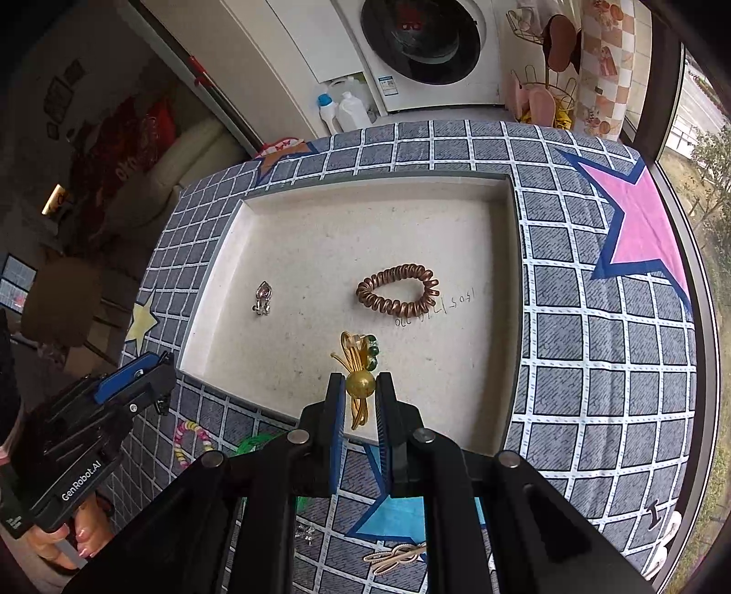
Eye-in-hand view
Input: Taking depth into account, what's the distance between the surface at (290, 126) and the surface at (478, 416)? A rough figure will do. Spell it out.
Output: One hundred twenty-two centimetres
Input: What's the straight distance from the surface at (263, 424) over to the surface at (522, 411)? A rough figure will do. Spell it out.
Output: Twenty-one centimetres
Input: Relative to the camera, is the surface at (478, 416) nearer than the surface at (290, 126)?
Output: Yes
Input: Estimate how far from the lens the surface at (246, 330) is. A rough figure will do. Spell it out.
Output: Twenty-six centimetres
Input: camera to the surface at (219, 101) distance pls
A rough figure will do. Spell it out.
Output: Eighty-one centimetres
Input: What's the depth to the surface at (263, 424)? A rough figure will do. Spell it out.
Output: Twenty-two centimetres
